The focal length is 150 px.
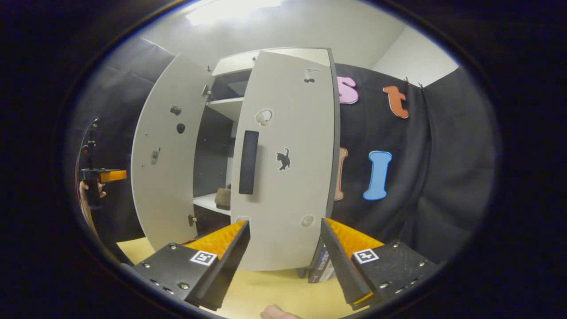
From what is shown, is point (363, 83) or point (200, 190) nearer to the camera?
point (200, 190)

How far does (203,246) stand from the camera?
0.261 ft

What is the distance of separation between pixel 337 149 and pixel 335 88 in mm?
231

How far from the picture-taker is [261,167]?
1.066 ft

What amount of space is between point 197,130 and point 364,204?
3.113 ft

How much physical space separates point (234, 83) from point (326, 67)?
1.429 feet

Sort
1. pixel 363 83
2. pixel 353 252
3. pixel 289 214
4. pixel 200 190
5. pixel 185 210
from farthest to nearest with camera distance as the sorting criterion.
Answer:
pixel 363 83 > pixel 200 190 > pixel 185 210 > pixel 289 214 > pixel 353 252

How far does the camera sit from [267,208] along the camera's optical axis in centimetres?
33.1

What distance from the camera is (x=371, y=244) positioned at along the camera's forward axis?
0.08m

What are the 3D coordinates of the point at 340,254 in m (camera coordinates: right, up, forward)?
(0.041, -0.075, 0.077)

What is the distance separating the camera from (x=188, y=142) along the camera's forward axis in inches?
16.97

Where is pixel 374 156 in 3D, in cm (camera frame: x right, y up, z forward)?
(51.0, 4.2, 69.2)

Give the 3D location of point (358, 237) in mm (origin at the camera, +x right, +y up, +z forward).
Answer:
(64, -73, 95)

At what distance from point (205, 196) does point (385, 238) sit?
116.6cm

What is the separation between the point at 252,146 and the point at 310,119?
0.18m

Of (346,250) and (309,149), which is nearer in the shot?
(346,250)

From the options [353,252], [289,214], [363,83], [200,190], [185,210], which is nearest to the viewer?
[353,252]

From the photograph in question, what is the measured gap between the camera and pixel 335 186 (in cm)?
38.5

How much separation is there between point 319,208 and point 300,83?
40.7 centimetres

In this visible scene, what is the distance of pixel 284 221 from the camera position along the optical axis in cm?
34.5

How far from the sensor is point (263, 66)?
1.019 feet

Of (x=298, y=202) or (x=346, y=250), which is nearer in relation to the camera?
(x=346, y=250)

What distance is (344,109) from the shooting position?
2.329 ft
